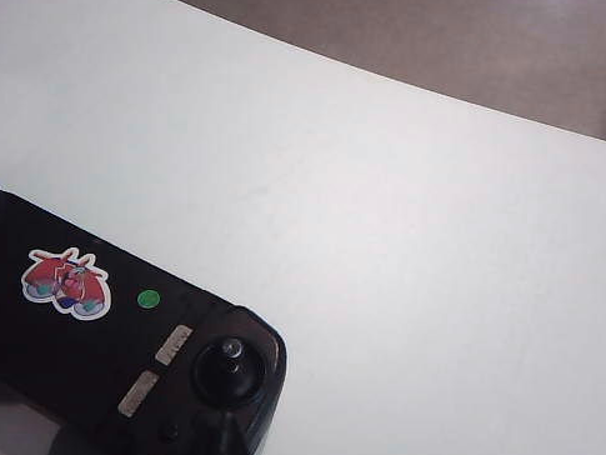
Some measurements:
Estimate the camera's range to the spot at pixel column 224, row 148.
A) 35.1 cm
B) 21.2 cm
A)
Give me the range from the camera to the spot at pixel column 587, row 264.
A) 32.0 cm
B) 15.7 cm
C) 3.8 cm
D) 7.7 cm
A)
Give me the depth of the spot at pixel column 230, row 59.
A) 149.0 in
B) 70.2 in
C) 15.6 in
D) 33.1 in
C)
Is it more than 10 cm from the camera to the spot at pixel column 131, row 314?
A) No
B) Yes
B)
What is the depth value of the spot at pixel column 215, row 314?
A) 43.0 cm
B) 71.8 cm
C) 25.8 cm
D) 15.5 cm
C)
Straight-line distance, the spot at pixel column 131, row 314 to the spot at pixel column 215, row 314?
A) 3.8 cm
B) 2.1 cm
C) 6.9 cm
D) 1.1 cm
A)
